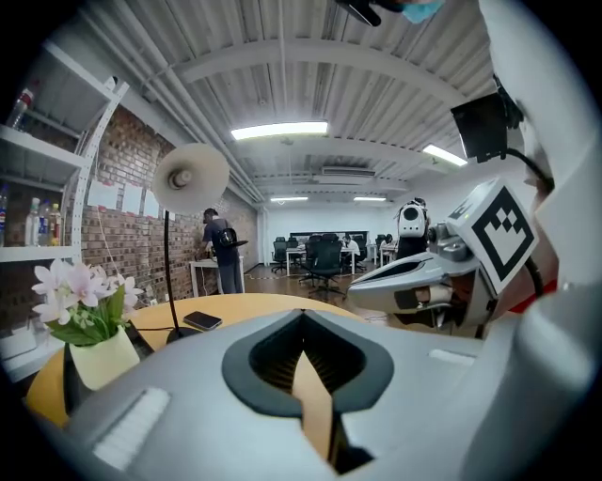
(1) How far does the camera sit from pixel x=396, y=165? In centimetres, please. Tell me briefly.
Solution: Looking through the camera, pixel x=396, y=165 is about 311.0 centimetres away.
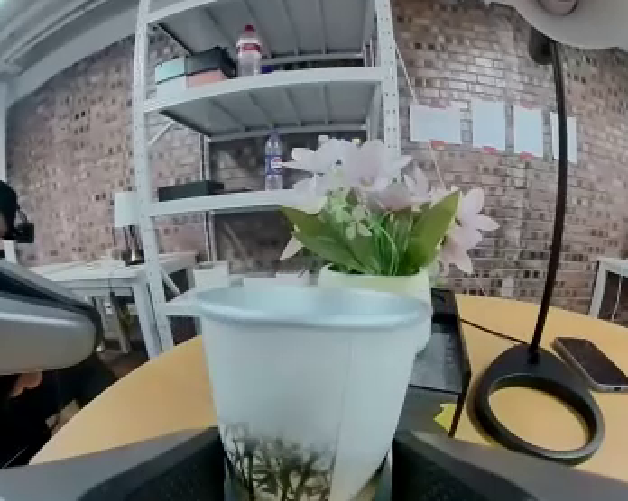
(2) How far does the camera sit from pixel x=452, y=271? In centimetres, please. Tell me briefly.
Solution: Looking through the camera, pixel x=452, y=271 is about 150.9 centimetres away.
